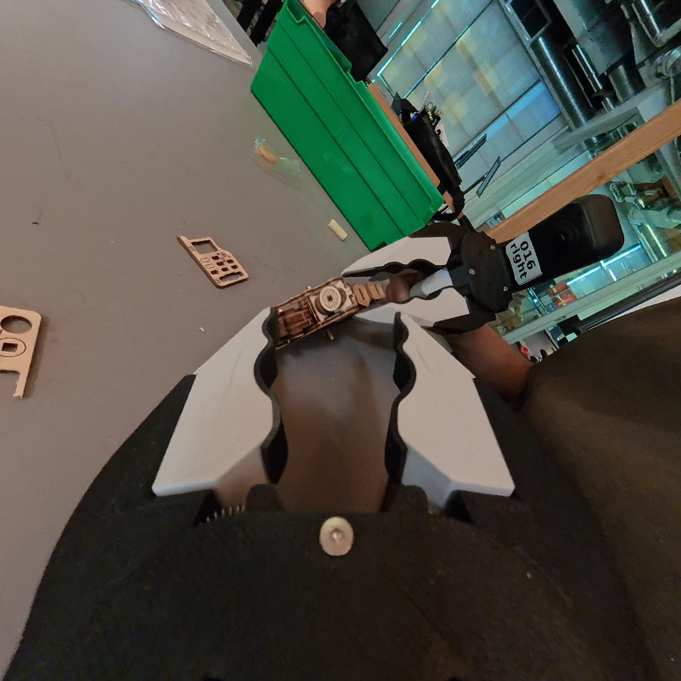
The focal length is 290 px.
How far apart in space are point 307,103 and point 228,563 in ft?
1.485

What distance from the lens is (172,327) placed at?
14.5 cm

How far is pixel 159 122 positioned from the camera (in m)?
0.214

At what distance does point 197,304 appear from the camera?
0.161 meters

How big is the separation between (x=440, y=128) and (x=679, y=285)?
2.160m

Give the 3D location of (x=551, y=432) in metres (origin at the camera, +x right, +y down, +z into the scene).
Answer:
(0.165, 0.072, 0.229)

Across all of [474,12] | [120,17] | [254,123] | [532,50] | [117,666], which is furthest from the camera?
[474,12]

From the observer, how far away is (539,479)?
63mm

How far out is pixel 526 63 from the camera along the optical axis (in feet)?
15.722

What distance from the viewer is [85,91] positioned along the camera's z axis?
0.579ft

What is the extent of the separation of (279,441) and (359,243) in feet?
1.197

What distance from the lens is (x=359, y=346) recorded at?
0.266m

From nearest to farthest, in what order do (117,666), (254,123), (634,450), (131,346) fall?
(117,666) < (131,346) < (634,450) < (254,123)

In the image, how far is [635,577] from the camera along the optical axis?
0.141 meters

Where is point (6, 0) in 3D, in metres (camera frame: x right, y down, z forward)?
(-0.194, -0.197, 0.167)

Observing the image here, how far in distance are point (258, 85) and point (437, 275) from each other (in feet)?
1.144

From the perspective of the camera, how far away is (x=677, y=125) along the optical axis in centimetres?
182.0

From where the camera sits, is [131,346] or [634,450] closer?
[131,346]

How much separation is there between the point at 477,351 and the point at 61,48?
427 millimetres

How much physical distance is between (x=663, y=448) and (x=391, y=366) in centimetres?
18.8

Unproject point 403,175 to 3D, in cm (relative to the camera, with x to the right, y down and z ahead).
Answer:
(7.5, -19.9, 34.7)

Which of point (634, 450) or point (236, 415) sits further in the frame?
point (634, 450)
